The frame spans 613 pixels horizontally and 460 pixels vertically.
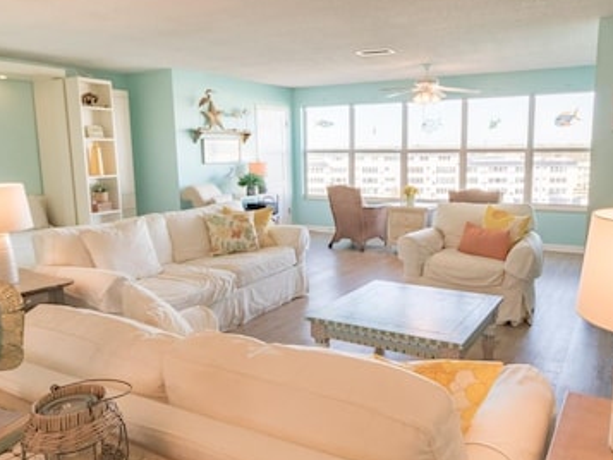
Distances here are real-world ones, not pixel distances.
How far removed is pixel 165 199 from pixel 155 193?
0.67 ft

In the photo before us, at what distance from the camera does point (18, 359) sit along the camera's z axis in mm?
1171

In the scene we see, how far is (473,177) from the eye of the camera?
7075mm

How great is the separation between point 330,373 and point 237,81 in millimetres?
6652

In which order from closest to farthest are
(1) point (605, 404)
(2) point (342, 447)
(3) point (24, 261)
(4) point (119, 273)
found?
(2) point (342, 447)
(1) point (605, 404)
(4) point (119, 273)
(3) point (24, 261)

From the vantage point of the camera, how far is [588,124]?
614cm

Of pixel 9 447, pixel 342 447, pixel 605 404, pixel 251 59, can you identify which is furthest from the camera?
pixel 251 59

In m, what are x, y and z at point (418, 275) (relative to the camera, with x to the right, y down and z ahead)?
(0.96, 0.38, 4.20)

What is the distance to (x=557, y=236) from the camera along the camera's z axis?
20.8 feet

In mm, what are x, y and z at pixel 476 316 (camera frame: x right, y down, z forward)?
(979, 495, 2802)

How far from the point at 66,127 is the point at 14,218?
9.87 ft

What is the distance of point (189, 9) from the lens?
3.62m

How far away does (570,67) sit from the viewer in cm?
608

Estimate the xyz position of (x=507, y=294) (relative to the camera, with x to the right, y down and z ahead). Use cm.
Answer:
(155, 49, 374)

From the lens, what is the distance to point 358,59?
18.2ft

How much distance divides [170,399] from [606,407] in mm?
1207

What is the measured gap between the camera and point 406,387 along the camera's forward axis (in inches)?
39.2

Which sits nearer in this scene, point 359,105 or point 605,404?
point 605,404

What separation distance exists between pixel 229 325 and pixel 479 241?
213 centimetres

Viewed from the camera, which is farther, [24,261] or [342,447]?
[24,261]

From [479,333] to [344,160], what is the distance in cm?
571

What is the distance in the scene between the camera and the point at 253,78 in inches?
276
